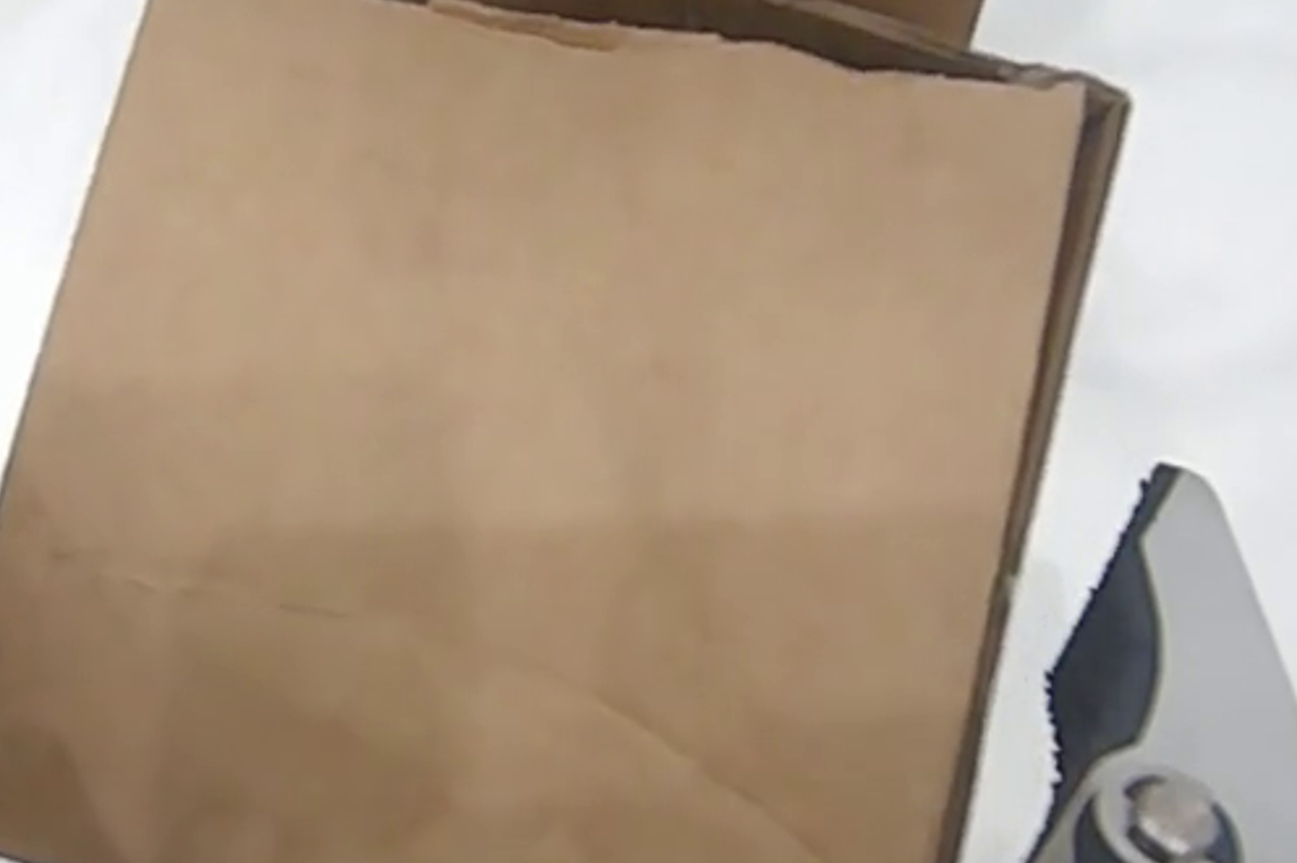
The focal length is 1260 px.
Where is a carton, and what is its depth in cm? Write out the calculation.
Location: (498, 563)
Endpoints: (58, 295), (1028, 501)
Span in the image = √((1028 - 58)² + (501 - 295)²) = 992 px
Physical span ≈ 8.5 cm
Distance = focal length · physical span / span in the image = 1260 · 8.5 / 992 = 10.8 cm
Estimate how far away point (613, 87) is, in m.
0.11
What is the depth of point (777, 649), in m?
0.10
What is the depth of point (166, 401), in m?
0.11
